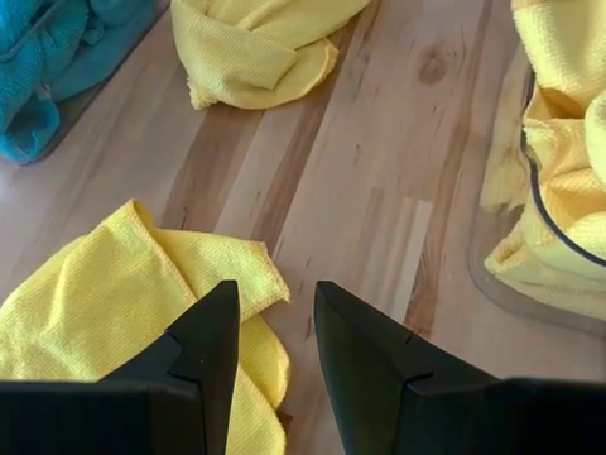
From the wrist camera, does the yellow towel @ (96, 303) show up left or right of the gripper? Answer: Left, no doubt.
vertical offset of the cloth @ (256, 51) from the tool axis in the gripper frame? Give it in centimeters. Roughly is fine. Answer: You'd move 8 cm up.
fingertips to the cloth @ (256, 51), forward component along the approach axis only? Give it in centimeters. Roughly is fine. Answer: Close to 23 cm.
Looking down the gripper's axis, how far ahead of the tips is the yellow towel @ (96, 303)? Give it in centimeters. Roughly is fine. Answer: 11 cm in the pointing direction.
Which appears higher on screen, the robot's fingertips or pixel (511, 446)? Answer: The robot's fingertips are higher in the 2D image.
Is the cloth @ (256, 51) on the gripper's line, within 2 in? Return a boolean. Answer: false
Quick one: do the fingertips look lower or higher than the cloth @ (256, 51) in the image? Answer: In the image, the fingertips appear lower than the cloth @ (256, 51).
